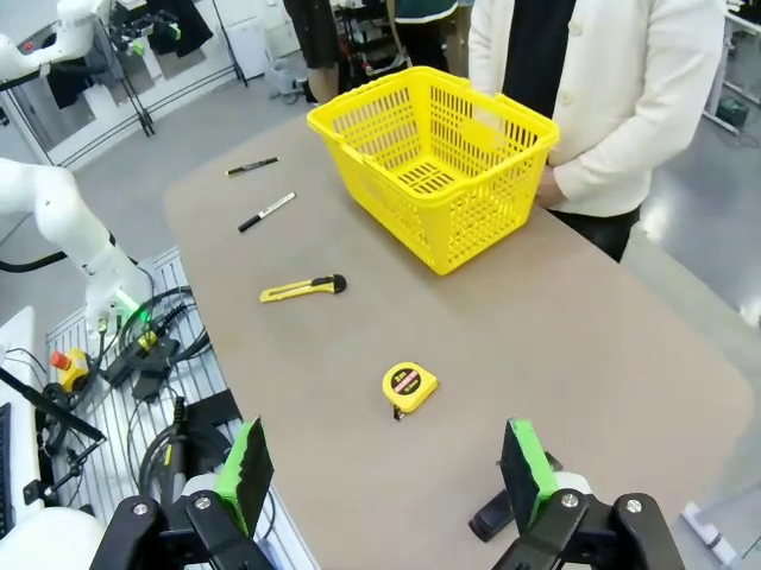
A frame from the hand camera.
[INFO] deeper object, the black cap vs the black stapler: The black cap.
[INFO] the yellow lattice basket compared to the yellow-and-black utility knife, nearer: The yellow-and-black utility knife.
[INFO] the yellow tape measure width (real): 6.4 centimetres.
[INFO] distance between the yellow tape measure near column 409, row 386 and the yellow-and-black utility knife near column 301, row 287: 25.7 centimetres.
